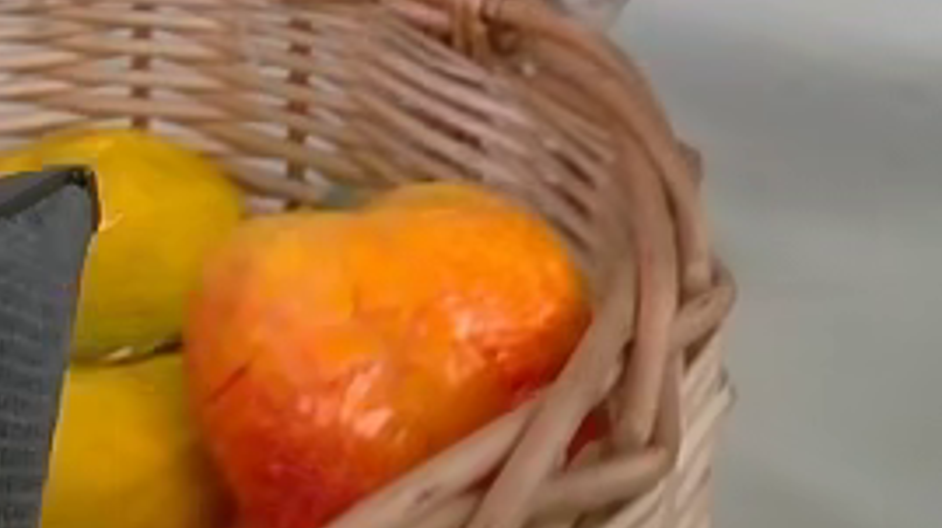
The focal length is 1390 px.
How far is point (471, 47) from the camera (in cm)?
25.4
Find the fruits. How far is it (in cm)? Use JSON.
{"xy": [365, 344], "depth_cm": 17.5}
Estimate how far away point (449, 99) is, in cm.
26.0
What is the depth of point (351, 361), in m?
0.174
